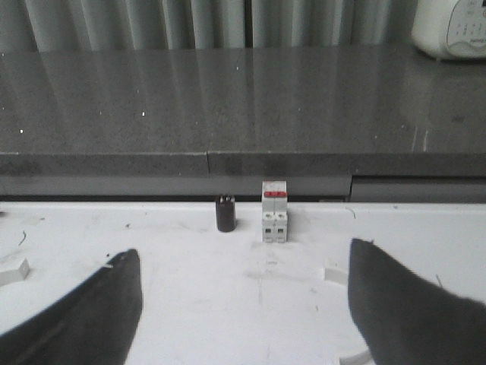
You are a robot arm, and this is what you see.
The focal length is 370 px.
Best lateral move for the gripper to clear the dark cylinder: right.
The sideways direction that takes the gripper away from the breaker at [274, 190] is left.
